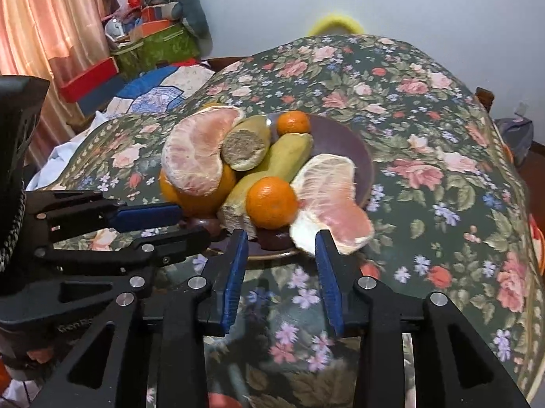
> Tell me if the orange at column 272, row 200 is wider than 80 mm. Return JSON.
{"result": false}
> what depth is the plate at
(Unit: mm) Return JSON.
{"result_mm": 245}
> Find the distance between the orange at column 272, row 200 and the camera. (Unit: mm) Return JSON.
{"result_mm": 148}
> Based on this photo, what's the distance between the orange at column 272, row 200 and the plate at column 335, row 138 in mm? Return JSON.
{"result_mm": 128}
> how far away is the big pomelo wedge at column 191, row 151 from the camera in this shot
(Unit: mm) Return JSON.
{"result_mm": 161}
